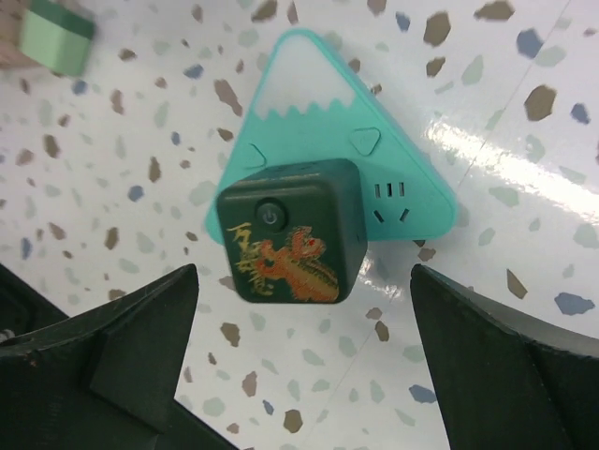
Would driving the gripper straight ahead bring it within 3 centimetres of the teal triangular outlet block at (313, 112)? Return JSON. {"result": true}
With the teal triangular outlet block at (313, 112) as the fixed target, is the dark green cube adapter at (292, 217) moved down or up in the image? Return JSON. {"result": "up"}
